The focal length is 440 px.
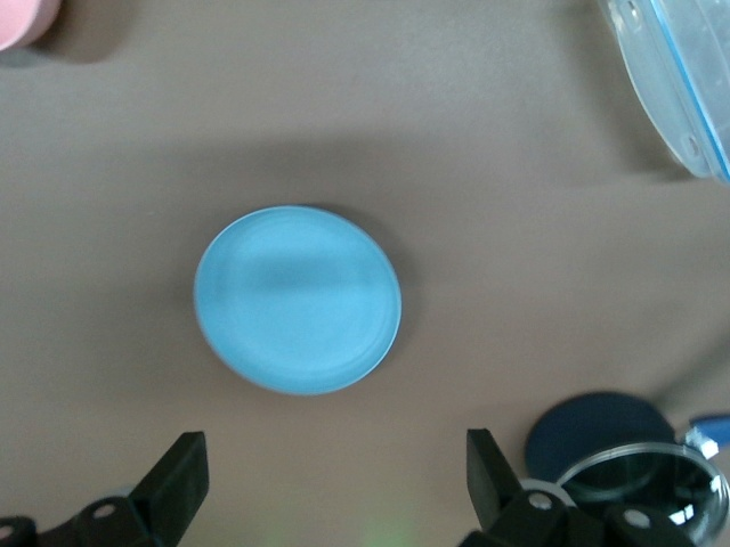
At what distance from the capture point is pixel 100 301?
45.9 centimetres

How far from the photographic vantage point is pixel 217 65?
1.215 feet

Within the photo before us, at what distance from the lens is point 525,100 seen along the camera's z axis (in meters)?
0.37

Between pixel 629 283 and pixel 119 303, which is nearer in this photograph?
pixel 629 283

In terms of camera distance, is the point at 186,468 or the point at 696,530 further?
the point at 696,530

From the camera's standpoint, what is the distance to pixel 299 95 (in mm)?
376

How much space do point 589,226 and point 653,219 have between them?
0.185ft

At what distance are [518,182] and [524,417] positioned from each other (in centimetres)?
25.9

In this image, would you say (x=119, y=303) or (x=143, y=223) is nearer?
(x=143, y=223)

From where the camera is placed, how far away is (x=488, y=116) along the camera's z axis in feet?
1.23

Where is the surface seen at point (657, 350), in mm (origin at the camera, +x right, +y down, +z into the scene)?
(294, 76, 444)

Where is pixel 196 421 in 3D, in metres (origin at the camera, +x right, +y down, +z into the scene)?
(-0.199, 0.170, 0.510)

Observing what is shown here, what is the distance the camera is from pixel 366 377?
477 mm

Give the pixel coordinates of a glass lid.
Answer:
[629,455]

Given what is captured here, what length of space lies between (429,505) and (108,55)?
58.0 cm

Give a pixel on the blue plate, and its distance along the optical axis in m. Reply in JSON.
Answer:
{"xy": [298, 298], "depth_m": 0.443}

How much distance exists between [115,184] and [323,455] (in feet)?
1.20

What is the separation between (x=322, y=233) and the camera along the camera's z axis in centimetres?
41.6

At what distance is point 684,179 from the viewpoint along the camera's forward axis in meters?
0.38
